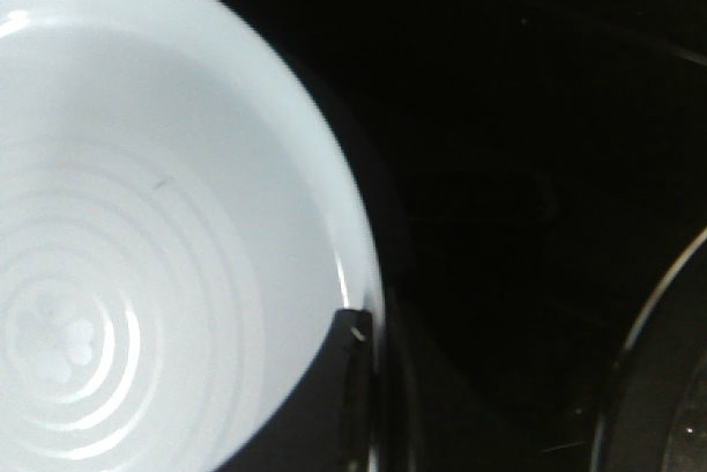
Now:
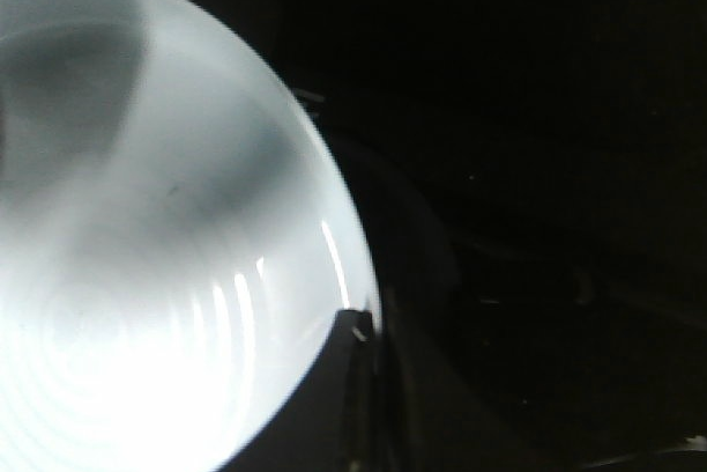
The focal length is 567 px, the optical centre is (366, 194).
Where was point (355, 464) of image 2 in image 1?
on the gripper
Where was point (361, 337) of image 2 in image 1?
on the gripper
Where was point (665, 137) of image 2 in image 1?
out of view
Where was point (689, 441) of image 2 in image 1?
out of view
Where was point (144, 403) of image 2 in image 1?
out of view
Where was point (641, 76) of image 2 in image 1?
out of view
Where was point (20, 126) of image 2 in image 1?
out of view
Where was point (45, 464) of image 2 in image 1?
out of view
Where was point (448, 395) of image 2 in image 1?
on the gripper
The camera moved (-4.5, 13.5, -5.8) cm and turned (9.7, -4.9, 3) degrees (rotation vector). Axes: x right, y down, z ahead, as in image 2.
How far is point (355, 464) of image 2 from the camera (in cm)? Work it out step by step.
In image 1: it moves with the camera, so can't triangulate
Depth by eye ≈ 6.5 cm
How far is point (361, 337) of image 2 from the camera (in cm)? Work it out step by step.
In image 1: it moves with the camera, so can't triangulate
Depth by eye ≈ 9.9 cm
